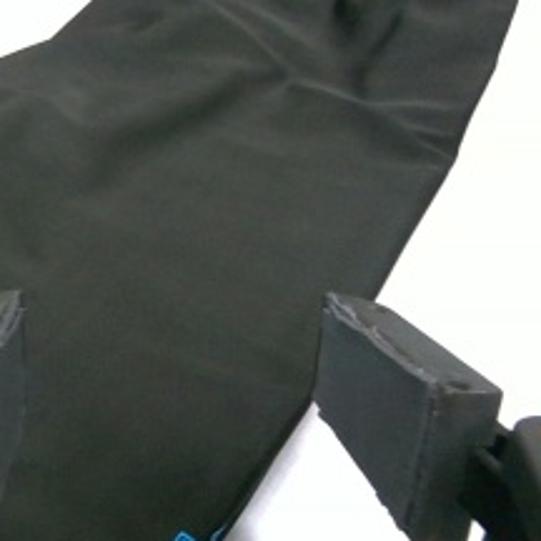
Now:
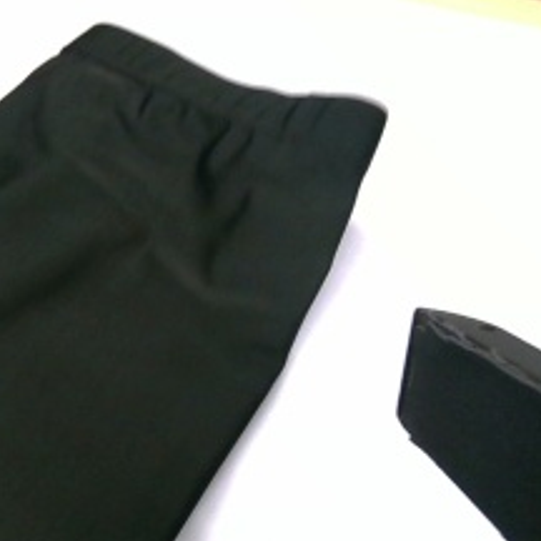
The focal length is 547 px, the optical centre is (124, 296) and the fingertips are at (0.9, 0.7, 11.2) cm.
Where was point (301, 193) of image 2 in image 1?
[458, 3]
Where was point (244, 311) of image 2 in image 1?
[404, 117]
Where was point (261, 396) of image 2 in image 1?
[436, 185]
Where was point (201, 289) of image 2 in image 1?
[355, 104]
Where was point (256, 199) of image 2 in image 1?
[408, 17]
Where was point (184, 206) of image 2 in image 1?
[326, 38]
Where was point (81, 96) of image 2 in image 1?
out of view
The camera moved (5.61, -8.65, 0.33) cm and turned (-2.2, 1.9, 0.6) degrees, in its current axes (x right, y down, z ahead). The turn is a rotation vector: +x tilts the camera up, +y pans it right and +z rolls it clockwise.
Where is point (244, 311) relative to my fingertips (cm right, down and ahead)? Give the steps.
Match in image 1: (404, 117)
Lens distortion: small
With the camera's turn undone = (404, 117) rotated by (2.2, -1.9, -0.6) degrees = (383, 94)
Disparity in y = 94 − 311 = -217 px
Pixels from centre = 94 − 296 = -202 px
Depth = (focal length × move down − pixels from centre × move ahead) ÷ disparity = (547 × (-8.65) − (-202) × 0.33) ÷ (-217) = (-4731.55 − (-66.66)) ÷ (-217) = -4664.89 ÷ (-217) = 21.5 cm
Right of the camera = (x − centre x) × depth ÷ focal length = (244 − 124) × 21.5 ÷ 547 = 4.7 cm
Down from the camera = (y − centre y) × depth ÷ focal length = (311 − 296) × 21.5 ÷ 547 = 0.6 cm
From the fingertips = (right, down, depth) − fingertips = (4.7, 0.6, 21.5) − (0.9, 0.7, 11.2) = (3.8, -0.1, 10.3) cm
Between the fingers? no
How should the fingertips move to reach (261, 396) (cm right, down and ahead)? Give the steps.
Match in image 1: (436, 185)
Lens distortion: small
With the camera's turn undone = (436, 185) rotated by (2.2, -1.9, -0.6) degrees = (414, 162)
Disparity in y = 162 − 396 = -234 px
Pixels from centre = 162 − 296 = -134 px
Depth = (focal length × move down − pixels from centre × move ahead) ÷ disparity = (547 × (-8.65) − (-134) × 0.33) ÷ (-234) = (-4731.55 − (-44.22)) ÷ (-234) = -4687.33 ÷ (-234) = 20.0 cm
Right of the camera = (x − centre x) × depth ÷ focal length = (261 − 124) × 20.0 ÷ 547 = 5.0 cm
Down from the camera = (y − centre y) × depth ÷ focal length = (396 − 296) × 20.0 ÷ 547 = 3.7 cm
From the fingertips = (right, down, depth) − fingertips = (5.0, 3.7, 20.0) − (0.9, 0.7, 11.2) = (4.1, 3.0, 8.8) cm
Between the fingers? no
